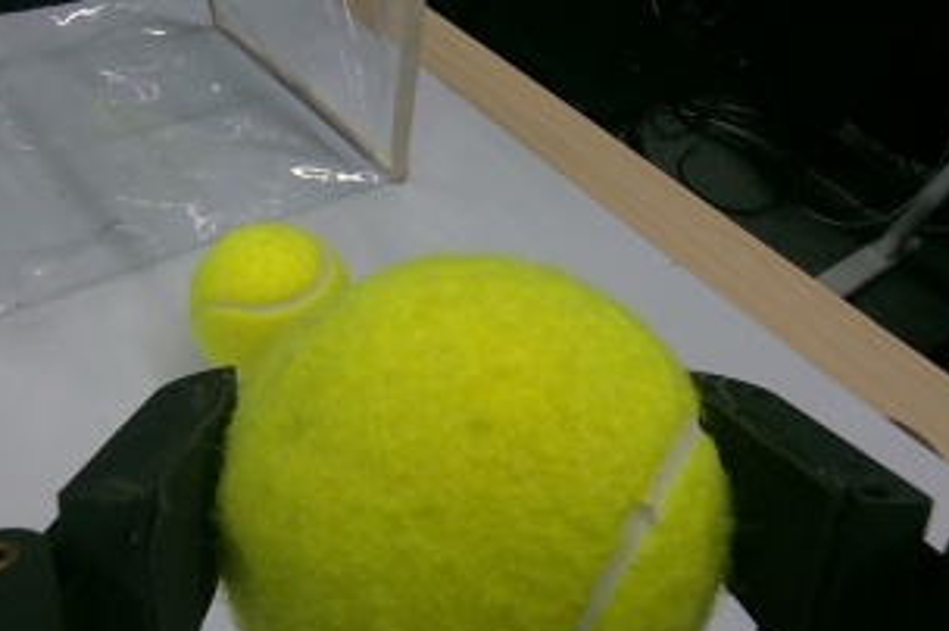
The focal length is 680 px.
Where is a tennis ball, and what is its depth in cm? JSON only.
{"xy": [472, 488], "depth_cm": 6.8}
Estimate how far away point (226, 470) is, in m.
0.083
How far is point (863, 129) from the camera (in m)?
1.687
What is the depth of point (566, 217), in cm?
39.4
